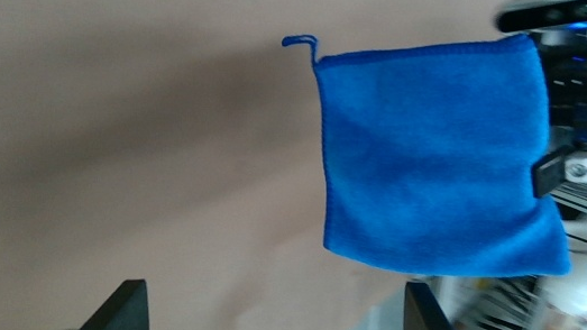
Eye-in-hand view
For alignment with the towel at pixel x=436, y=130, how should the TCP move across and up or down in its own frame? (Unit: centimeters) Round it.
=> 10cm right / 6cm up.
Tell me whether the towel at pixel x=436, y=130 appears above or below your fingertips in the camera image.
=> Above.
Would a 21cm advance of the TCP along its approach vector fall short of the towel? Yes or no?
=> No.
